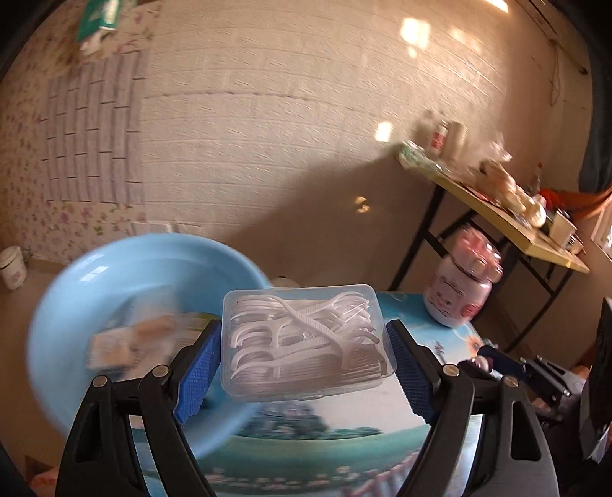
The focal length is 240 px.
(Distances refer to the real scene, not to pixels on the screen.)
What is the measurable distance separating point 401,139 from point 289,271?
683 mm

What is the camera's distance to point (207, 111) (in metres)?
0.578

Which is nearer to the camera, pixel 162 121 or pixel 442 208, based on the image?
pixel 162 121

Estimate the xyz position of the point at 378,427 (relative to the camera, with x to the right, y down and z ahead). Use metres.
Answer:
(0.078, 0.180, 0.195)

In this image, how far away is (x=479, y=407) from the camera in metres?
0.054

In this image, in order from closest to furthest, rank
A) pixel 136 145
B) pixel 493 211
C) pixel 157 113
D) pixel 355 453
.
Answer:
pixel 355 453 → pixel 493 211 → pixel 157 113 → pixel 136 145

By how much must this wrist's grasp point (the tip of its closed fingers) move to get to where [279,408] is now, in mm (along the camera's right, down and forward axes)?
(-26, 116, 73)

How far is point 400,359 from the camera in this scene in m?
0.092

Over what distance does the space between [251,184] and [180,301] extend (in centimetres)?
57.2

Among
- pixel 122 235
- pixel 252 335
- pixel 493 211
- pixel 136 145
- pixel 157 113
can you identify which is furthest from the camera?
pixel 122 235

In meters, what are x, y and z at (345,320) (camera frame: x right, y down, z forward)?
(0.019, 0.030, 0.111)

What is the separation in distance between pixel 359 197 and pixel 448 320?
59.3cm

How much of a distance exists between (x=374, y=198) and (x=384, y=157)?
15.9cm

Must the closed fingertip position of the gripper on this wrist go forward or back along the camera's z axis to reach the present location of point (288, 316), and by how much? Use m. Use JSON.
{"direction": "back", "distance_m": 0.022}

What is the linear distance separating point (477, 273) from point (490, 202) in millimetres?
274

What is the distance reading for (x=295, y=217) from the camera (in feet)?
2.765

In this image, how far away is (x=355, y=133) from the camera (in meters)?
0.681

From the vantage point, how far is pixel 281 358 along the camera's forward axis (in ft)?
0.317

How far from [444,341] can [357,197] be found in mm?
621

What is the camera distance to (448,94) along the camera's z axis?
23.13 inches

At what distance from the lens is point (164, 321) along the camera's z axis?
8.63 inches

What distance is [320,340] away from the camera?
0.339ft

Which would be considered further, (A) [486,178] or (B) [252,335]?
(A) [486,178]

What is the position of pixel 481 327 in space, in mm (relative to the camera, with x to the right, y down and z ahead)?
(1111, 432, 1133)

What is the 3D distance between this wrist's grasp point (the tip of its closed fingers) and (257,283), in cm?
9.4

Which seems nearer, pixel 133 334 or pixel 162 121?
pixel 133 334

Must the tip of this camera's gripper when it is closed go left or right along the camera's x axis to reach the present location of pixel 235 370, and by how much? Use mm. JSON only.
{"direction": "left", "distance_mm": 30}
